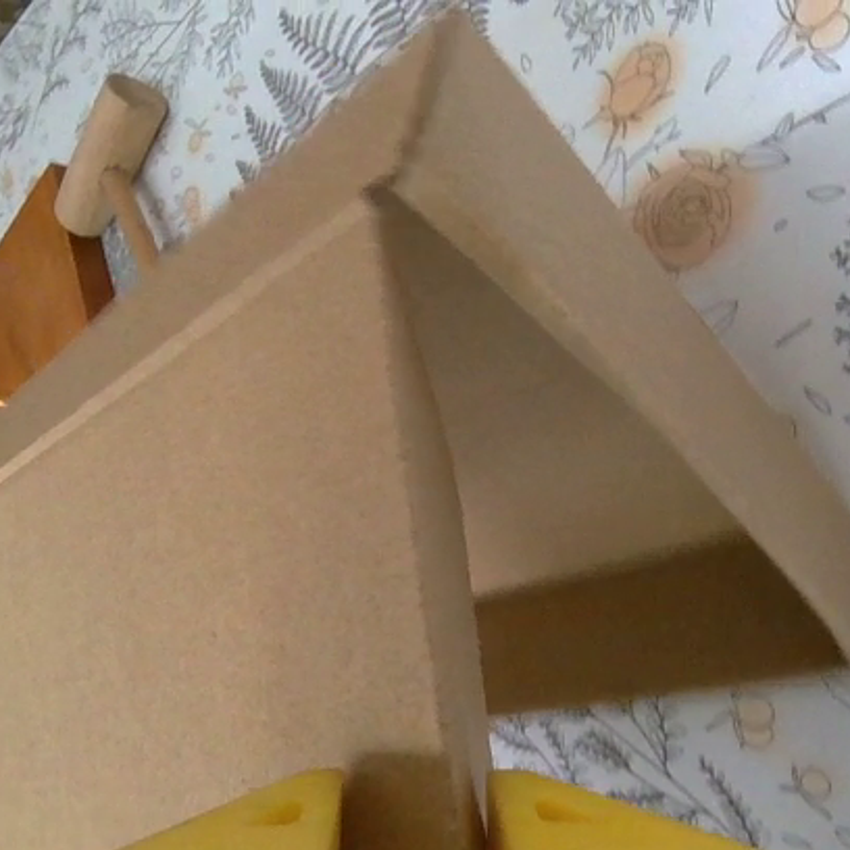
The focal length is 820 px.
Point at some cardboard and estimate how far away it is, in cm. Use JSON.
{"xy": [415, 394], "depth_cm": 9.1}
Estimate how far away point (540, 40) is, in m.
0.235
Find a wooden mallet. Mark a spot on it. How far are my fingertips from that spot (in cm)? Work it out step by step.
Where the fingertips would meet: pixel (420, 809), depth ~ 9.3 cm
Wooden mallet: pixel (128, 113), depth ~ 35.0 cm
Forward = object depth - fingertip depth = 35.0 - 9.3 = 25.7 cm
Right of the fingertips ~ -12.3 cm
Down from the fingertips ~ -20.3 cm
Distance = sqrt(forward**2 + right**2 + down**2) = sqrt(25.7**2 + (-12.3)**2 + (-20.3)**2) = 35.0 cm
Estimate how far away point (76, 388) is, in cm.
14.9
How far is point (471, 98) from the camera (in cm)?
10.2
